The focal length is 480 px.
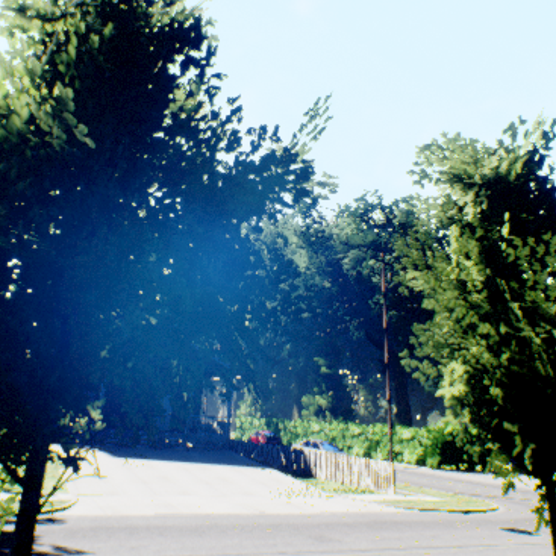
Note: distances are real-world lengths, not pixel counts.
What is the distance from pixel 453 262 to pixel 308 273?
68321 mm

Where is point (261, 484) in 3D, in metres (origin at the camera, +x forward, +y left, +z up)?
(21.00, 0.77, -8.18)

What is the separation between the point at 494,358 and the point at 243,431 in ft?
212

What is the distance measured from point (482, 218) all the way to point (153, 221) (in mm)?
5574

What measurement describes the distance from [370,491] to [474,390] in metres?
16.9

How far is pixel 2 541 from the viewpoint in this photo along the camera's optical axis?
32.7 ft

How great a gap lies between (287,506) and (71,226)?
14808 mm

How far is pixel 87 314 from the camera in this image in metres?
3.66

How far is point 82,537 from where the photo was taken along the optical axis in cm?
1077

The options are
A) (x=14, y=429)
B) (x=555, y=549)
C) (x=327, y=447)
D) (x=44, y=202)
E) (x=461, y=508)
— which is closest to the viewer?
(x=14, y=429)

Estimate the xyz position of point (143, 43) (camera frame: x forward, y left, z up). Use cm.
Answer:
(443, 133, 232)

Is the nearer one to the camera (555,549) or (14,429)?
(14,429)

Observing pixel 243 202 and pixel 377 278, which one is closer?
pixel 243 202

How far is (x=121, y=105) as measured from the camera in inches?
170

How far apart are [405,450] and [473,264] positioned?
38967 millimetres

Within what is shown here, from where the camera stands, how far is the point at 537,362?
6.52 m

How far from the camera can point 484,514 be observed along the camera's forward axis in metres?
18.9

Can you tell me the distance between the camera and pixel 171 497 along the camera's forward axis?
1676cm

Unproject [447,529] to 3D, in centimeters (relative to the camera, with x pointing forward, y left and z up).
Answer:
(1522, -476, -700)

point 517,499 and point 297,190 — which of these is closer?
point 297,190

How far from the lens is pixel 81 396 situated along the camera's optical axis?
13.4 ft

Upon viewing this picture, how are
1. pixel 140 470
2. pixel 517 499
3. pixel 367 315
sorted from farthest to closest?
pixel 367 315 > pixel 517 499 > pixel 140 470

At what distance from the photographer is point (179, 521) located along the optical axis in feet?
43.0
